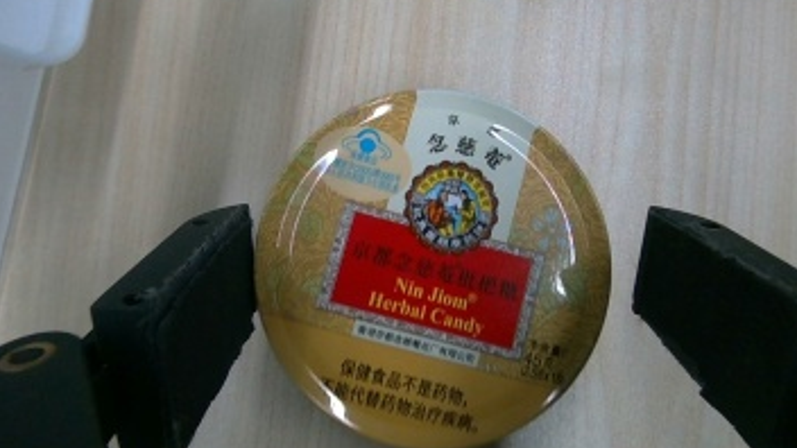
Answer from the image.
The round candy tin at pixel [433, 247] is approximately 6.9 centimeters in width.
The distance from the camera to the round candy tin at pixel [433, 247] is 9.6 centimeters.
